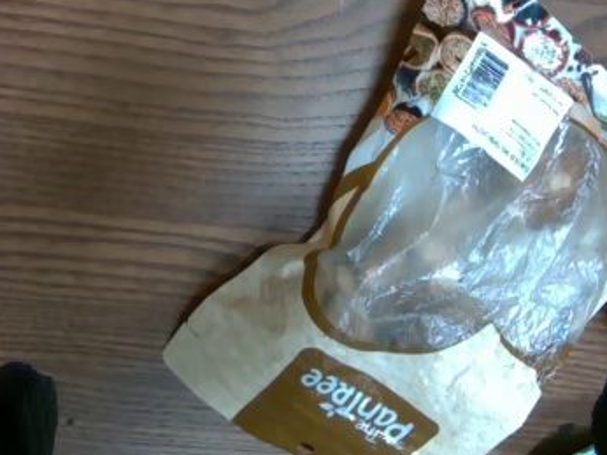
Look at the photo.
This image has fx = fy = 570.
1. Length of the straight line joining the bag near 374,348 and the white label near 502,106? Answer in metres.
0.105
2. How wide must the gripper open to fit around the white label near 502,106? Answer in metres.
0.044
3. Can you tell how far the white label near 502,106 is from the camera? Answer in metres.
0.216
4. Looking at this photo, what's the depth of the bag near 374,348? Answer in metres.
0.221
